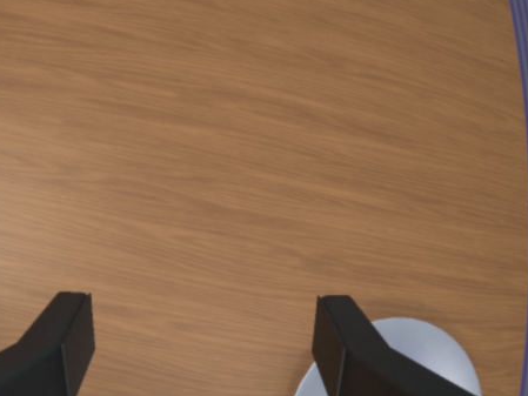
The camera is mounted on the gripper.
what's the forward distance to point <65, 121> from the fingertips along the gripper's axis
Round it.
The gripper's remaining advance to be level with point <65, 121> is 13 inches.
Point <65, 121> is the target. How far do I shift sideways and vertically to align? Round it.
The alignment correction needed for point <65, 121> in the gripper frame is 5 inches left and 1 inch up.
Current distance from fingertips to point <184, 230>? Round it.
The Euclidean distance from the gripper fingertips to point <184, 230> is 12 inches.
